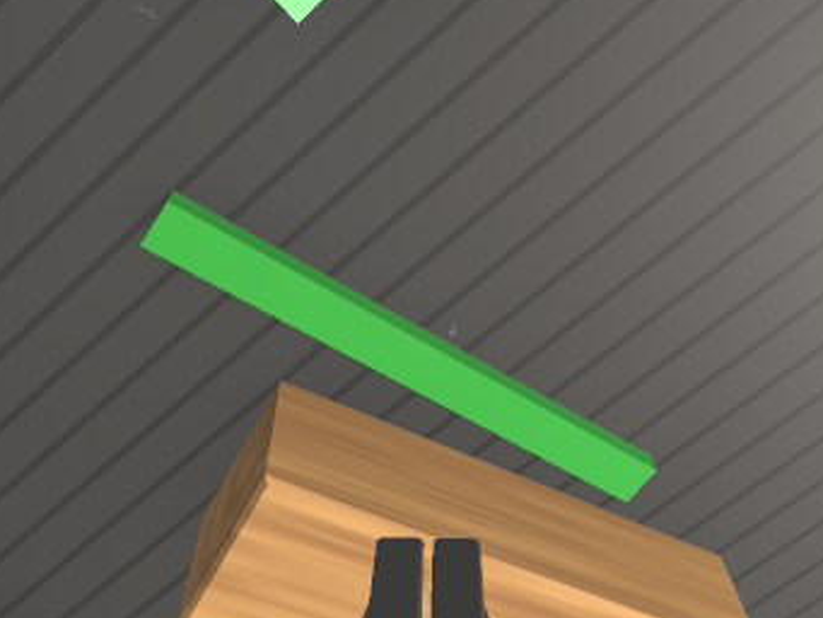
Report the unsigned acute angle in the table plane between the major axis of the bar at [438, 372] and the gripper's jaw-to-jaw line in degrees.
approximately 33°
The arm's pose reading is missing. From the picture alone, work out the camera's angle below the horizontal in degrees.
approximately 60°
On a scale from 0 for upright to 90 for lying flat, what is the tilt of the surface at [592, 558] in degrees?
approximately 0°
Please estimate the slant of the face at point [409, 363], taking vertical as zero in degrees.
approximately 90°
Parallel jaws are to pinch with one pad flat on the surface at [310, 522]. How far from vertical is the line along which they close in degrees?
approximately 0°
